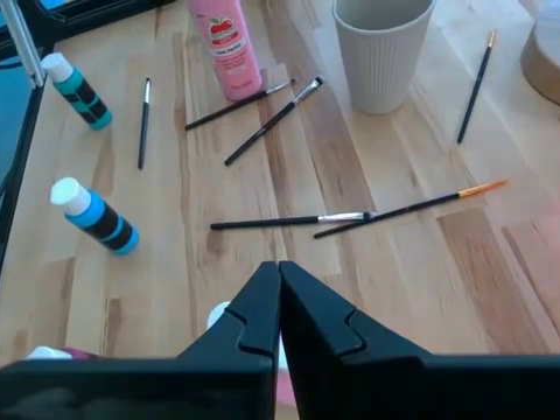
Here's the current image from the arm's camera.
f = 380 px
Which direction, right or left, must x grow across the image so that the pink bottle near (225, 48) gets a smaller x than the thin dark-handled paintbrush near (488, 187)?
right
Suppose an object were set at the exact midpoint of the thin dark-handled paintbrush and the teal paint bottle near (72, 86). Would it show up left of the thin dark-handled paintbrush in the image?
yes
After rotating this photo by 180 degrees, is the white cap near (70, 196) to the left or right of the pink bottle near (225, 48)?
right
